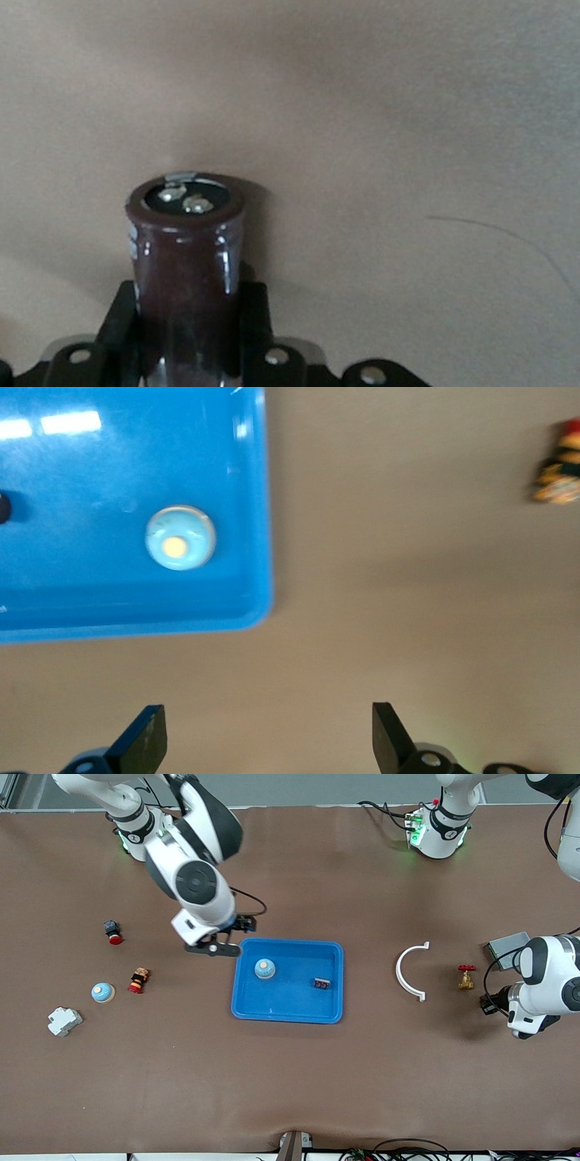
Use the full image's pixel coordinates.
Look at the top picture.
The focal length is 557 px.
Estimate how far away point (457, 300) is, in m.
0.154
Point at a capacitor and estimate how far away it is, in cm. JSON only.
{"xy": [185, 297], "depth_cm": 13.2}
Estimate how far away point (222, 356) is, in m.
0.141
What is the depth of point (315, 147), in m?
0.145
